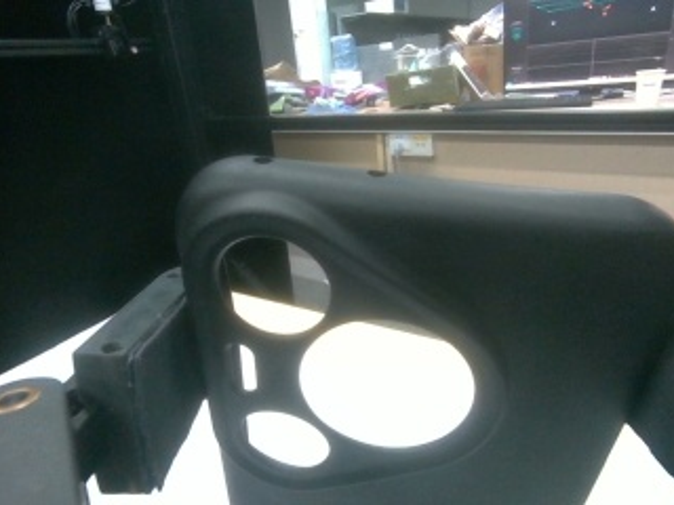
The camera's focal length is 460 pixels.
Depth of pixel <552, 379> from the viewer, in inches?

2.9 inches

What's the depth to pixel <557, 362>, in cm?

7.4 centimeters

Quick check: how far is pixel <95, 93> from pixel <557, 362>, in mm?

1475 millimeters

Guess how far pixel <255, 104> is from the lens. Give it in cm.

138.5 centimeters

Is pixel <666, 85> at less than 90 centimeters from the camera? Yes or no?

No

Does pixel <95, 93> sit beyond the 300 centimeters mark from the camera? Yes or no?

No

